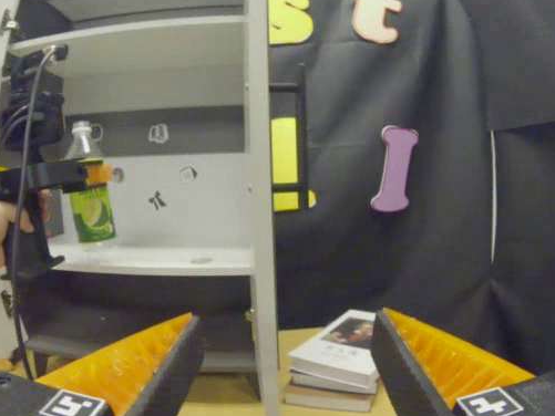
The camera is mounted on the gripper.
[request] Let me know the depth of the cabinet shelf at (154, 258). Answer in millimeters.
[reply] 604 mm
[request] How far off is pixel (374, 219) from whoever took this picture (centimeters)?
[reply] 106 cm
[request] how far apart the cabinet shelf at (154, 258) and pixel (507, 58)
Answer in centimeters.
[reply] 116 cm
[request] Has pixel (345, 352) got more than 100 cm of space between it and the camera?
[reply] no
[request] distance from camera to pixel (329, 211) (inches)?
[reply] 41 in
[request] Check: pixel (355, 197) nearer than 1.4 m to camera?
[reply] yes
